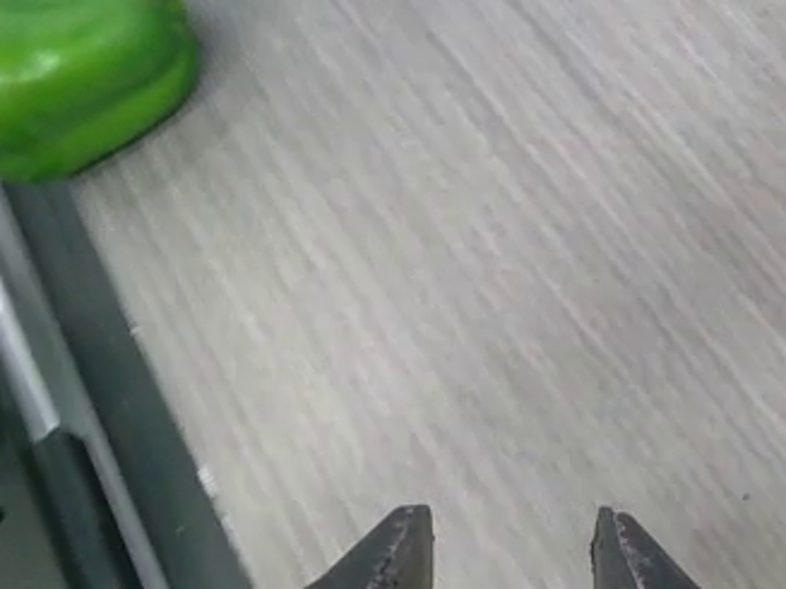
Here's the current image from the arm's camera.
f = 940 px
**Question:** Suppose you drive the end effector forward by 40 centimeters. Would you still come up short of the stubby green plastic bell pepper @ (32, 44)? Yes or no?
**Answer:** no

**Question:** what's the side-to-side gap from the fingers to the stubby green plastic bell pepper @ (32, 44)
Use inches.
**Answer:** left: 5.6

